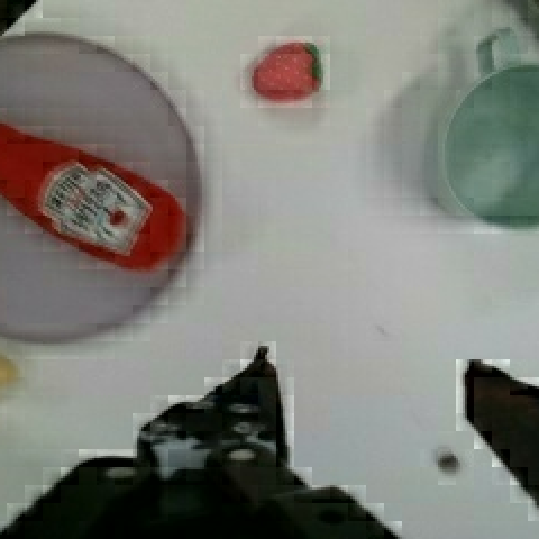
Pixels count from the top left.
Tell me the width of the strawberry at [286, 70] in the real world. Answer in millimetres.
Maybe 53 mm.
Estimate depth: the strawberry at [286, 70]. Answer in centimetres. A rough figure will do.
I'd say 60 cm.
